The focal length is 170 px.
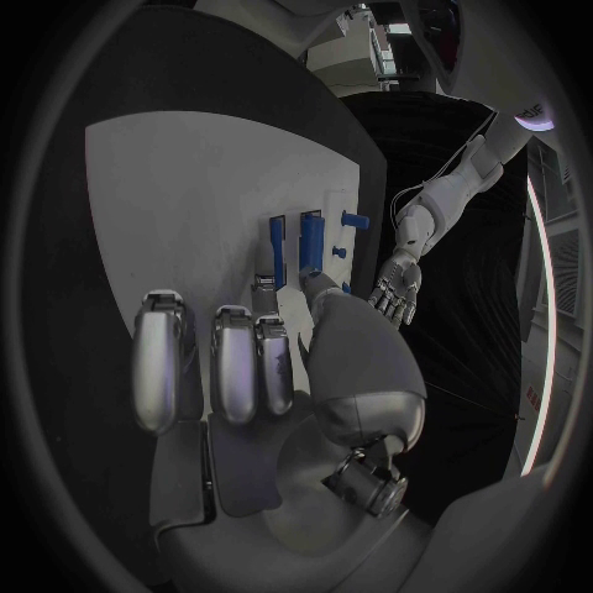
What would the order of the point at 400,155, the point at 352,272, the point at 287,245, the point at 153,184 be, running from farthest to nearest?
the point at 400,155 > the point at 352,272 > the point at 287,245 > the point at 153,184

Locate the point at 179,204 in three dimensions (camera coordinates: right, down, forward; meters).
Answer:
(-0.068, -0.044, 0.081)

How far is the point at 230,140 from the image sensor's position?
9.5cm

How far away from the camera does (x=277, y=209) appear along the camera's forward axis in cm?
14.8

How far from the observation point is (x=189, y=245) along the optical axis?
9.2 centimetres

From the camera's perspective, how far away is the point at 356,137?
26.7 cm

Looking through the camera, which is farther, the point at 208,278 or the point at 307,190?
the point at 307,190

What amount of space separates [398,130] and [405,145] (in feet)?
0.45

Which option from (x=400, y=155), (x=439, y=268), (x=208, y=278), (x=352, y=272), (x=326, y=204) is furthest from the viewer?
(x=400, y=155)

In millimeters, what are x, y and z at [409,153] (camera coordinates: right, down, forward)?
(860, -837, 870)

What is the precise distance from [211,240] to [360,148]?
35.7 cm

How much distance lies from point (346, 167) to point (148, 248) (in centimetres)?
29.8

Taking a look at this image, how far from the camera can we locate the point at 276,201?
0.14 meters

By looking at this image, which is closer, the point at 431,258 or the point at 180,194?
the point at 180,194

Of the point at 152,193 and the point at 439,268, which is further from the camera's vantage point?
the point at 439,268

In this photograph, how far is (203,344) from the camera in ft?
0.37

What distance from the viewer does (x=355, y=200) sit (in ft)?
1.01

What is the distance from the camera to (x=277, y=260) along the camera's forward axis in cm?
14.8

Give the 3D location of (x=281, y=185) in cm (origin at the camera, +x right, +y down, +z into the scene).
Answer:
(-1.1, -8.4, 14.5)

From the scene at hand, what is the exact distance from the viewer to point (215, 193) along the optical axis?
98 mm

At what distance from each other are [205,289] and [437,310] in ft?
3.47

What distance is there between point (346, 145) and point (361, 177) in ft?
0.34

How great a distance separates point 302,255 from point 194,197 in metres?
0.11
